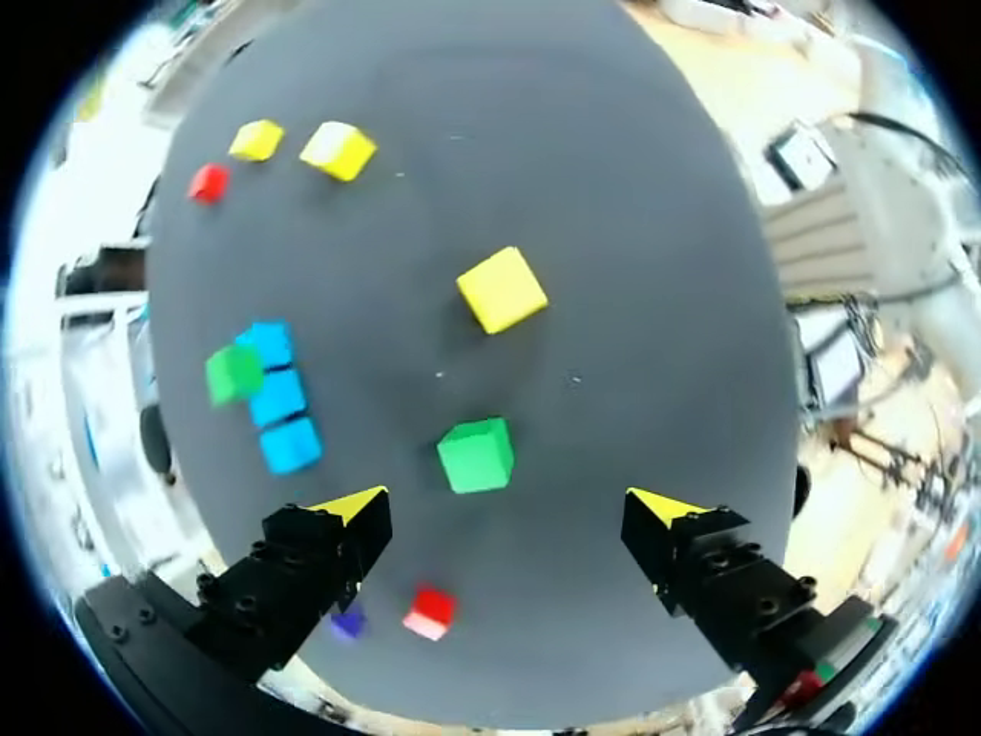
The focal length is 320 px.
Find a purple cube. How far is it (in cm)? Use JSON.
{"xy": [348, 621], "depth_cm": 21.7}
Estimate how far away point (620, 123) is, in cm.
14.5
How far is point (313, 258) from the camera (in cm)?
18.5
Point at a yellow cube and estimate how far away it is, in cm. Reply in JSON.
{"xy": [501, 290], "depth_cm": 14.0}
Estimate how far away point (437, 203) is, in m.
0.17
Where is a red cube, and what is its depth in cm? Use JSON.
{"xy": [431, 615], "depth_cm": 18.5}
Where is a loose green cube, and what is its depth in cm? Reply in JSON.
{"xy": [477, 454], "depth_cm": 15.4}
